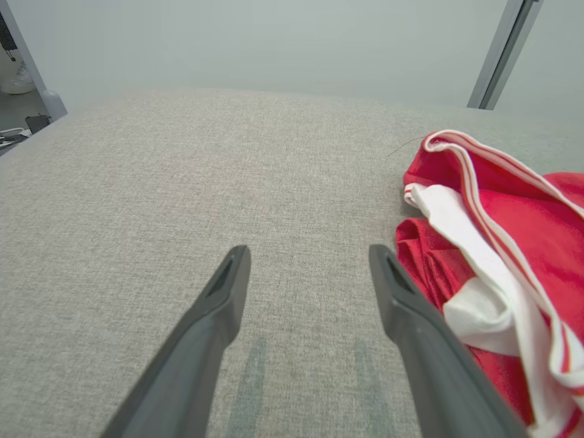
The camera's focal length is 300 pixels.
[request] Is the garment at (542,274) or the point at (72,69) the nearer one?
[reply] the garment at (542,274)
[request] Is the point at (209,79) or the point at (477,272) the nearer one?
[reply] the point at (477,272)
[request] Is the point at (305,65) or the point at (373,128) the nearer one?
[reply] the point at (373,128)
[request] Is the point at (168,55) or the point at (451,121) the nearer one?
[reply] the point at (451,121)
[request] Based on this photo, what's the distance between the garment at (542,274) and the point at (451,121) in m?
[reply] Close to 0.250 meters.
